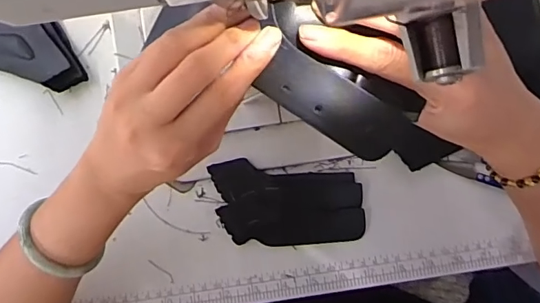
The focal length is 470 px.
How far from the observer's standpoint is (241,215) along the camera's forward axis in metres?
0.425

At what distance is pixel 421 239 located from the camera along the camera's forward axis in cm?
42.8

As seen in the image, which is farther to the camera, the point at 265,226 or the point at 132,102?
the point at 265,226

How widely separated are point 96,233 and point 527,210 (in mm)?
293

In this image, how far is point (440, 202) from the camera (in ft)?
1.432

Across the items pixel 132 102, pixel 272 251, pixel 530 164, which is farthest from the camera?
pixel 272 251

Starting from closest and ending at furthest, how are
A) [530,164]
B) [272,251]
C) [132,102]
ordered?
1. [132,102]
2. [530,164]
3. [272,251]

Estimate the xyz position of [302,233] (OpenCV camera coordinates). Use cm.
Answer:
(2.9, 7.3, 42.6)

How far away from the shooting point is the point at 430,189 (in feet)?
1.439

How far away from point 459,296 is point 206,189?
377 millimetres

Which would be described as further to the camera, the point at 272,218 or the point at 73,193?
the point at 272,218

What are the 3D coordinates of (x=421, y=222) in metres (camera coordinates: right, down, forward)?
(0.138, 0.065, 0.432)

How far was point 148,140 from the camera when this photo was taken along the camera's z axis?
0.231 m

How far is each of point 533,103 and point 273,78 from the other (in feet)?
0.533

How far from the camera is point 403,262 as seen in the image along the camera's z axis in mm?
423

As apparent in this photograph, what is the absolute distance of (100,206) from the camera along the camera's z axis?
0.957 ft

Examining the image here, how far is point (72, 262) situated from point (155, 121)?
5.68 inches

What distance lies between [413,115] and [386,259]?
211 millimetres

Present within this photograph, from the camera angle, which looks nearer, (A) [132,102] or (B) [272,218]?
(A) [132,102]

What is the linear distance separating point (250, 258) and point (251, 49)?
9.35 inches

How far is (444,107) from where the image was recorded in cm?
23.7

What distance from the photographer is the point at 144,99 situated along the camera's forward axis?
0.749 feet

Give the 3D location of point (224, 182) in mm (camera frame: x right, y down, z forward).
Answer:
(-41, 27, 425)
